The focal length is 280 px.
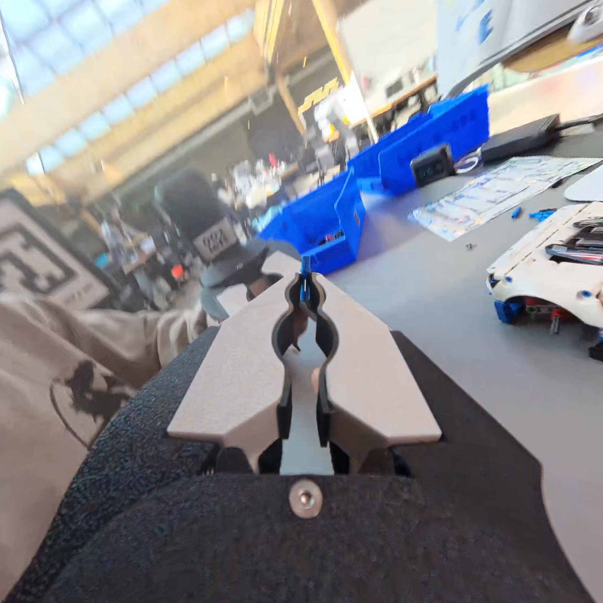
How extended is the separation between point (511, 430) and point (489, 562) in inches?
6.79

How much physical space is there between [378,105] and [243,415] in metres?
3.90

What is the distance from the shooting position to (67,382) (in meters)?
0.26

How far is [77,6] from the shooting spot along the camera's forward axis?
4.08 m

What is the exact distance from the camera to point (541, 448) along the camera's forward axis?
15.9 centimetres

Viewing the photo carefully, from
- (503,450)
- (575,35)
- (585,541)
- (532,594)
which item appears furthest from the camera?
(575,35)

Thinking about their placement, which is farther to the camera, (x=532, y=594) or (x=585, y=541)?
(x=585, y=541)

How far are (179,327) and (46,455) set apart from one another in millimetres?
235

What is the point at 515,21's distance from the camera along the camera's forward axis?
0.24 meters

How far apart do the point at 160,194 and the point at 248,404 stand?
22.1cm

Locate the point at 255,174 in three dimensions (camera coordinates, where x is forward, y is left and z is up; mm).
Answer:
(4786, 760, 2141)

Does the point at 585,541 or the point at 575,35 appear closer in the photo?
the point at 585,541

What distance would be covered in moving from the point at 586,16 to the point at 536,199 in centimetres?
18.7

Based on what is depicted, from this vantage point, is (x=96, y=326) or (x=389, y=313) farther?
(x=96, y=326)

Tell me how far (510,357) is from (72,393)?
36.7cm

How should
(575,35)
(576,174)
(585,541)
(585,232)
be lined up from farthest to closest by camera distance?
1. (576,174)
2. (575,35)
3. (585,232)
4. (585,541)

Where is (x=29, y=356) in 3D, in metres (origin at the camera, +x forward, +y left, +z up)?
(0.263, 0.245, -0.050)

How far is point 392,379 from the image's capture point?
76mm

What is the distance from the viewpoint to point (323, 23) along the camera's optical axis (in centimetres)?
476.5

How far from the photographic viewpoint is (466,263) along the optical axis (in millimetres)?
328

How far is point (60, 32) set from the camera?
3961 mm

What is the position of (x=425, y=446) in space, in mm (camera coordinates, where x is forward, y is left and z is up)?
(61, -27, -32)

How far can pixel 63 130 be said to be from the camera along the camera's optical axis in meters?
4.12
